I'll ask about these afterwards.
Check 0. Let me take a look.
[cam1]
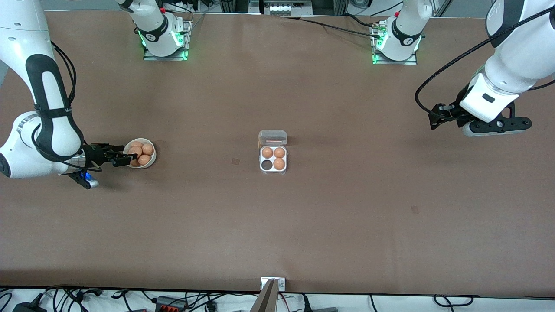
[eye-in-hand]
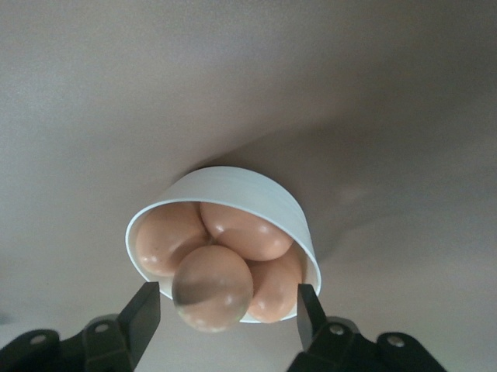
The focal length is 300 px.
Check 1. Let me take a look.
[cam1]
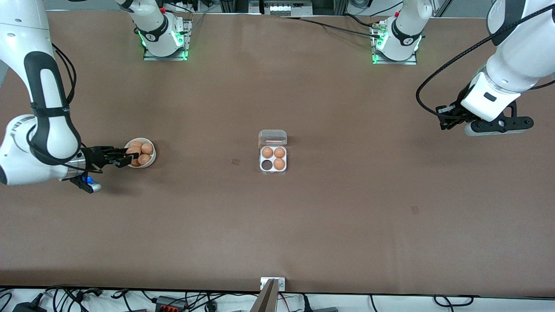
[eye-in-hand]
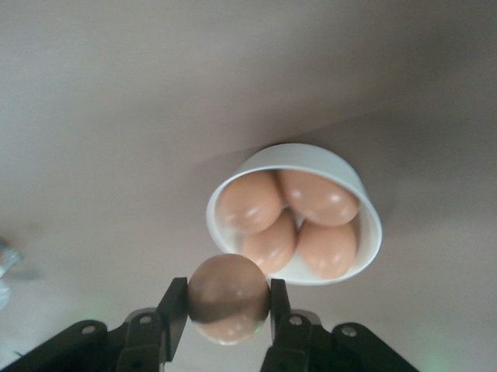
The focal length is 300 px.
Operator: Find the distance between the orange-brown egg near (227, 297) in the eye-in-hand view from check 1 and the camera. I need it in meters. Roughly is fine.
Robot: Roughly 0.14 m.
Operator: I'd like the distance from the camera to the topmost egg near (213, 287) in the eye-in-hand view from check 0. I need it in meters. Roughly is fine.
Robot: It's about 0.15 m away.
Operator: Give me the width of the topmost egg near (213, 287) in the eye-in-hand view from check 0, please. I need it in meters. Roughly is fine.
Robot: My estimate is 0.04 m.
